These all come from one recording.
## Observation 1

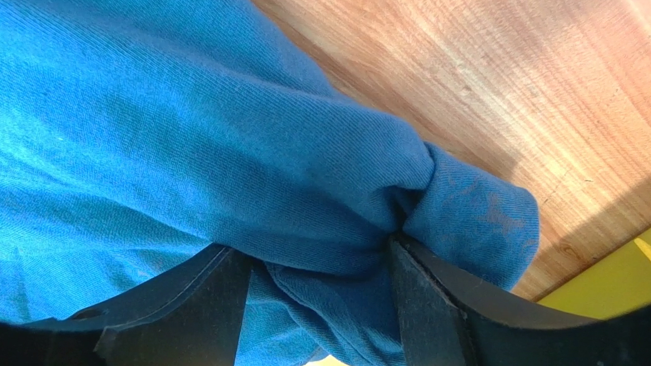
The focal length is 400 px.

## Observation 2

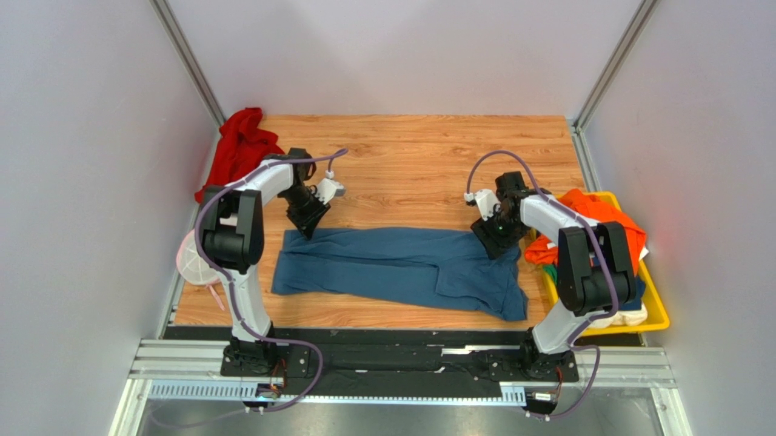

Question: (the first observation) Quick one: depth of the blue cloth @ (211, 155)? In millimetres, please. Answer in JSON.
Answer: {"value_mm": 117}

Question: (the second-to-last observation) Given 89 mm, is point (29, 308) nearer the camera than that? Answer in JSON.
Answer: {"value": false}

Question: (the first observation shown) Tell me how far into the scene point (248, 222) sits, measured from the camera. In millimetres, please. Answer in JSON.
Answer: {"value_mm": 126}

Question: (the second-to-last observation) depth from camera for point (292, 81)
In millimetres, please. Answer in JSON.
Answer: {"value_mm": 112}

